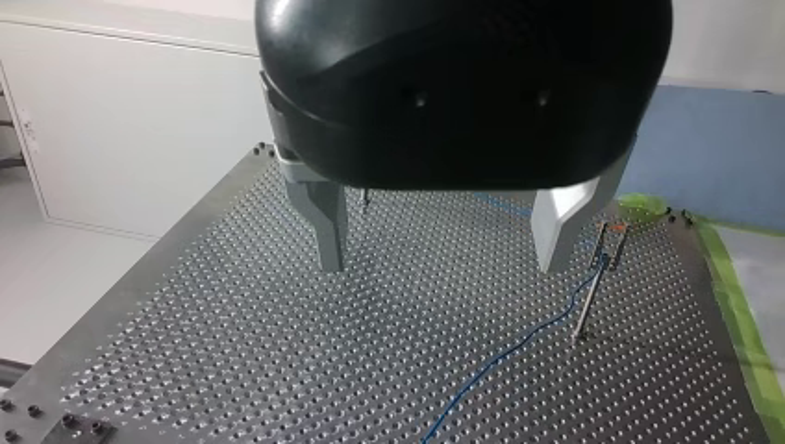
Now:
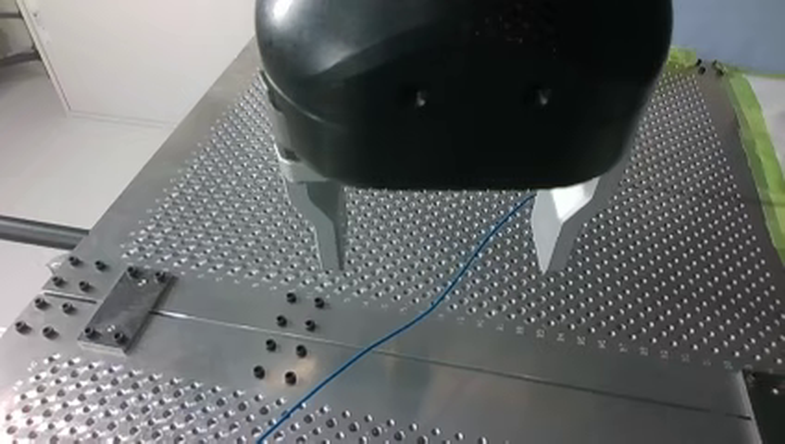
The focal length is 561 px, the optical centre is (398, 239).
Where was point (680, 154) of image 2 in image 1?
[654, 305]
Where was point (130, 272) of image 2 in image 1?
[65, 422]
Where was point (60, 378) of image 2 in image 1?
out of view
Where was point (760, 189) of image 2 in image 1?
[736, 347]
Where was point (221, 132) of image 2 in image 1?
[189, 262]
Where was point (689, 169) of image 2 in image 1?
[664, 322]
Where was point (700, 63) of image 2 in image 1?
[670, 212]
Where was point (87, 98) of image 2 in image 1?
[67, 207]
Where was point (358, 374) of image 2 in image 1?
out of view
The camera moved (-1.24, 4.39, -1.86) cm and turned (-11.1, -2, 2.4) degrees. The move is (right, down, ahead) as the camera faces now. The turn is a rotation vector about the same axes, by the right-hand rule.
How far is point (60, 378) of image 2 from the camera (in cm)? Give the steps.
Same point in image 1: out of view, so can't triangulate
Depth by eye ~ 51.0 cm
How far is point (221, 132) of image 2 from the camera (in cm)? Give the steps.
Same point in image 1: (189, 262)
Lens distortion: small
Corrected for the turn = (189, 262) rotated by (11.1, 2, -2.4) degrees = (208, 161)
Disparity in y = 161 - 132 = 29 px
Pixels from centre = 161 - 239 = -78 px
Depth = (focal length * move down - pixels from centre * move ahead) / disparity = (561 * 4.39 - (-78) * (-1.86)) / 29 = (2462.79 - 145.08) / 29 = 2317.71 / 29 = 79.9 cm
